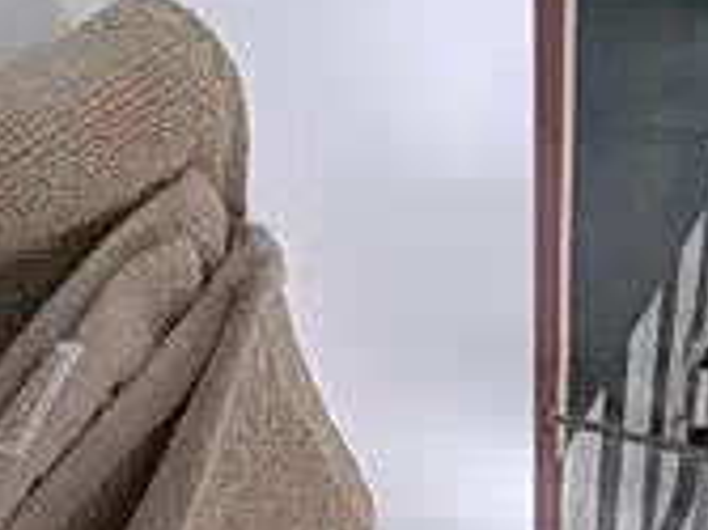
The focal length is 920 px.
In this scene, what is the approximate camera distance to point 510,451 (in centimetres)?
57.9

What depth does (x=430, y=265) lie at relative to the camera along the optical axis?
434mm

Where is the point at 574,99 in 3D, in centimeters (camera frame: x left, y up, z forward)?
(-74.5, 55.9, 328.3)

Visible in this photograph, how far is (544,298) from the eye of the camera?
337.1 cm

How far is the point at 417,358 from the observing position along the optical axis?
44.1 cm

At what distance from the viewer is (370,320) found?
396mm

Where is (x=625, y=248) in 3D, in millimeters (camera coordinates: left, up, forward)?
(-1192, 66, 4218)

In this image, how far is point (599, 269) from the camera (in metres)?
3.921

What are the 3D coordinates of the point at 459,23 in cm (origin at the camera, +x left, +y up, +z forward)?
(-4.5, 10.5, 41.7)

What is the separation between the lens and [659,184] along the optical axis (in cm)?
457.2

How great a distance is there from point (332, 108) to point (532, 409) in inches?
12.57

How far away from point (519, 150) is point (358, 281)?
158 mm

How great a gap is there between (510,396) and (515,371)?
0.016 m

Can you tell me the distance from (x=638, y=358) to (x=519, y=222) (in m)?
4.515

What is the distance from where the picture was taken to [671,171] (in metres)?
4.755

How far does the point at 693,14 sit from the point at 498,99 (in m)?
4.528

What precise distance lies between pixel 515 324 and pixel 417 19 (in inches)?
8.65

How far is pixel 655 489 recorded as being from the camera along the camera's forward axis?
19.199 feet
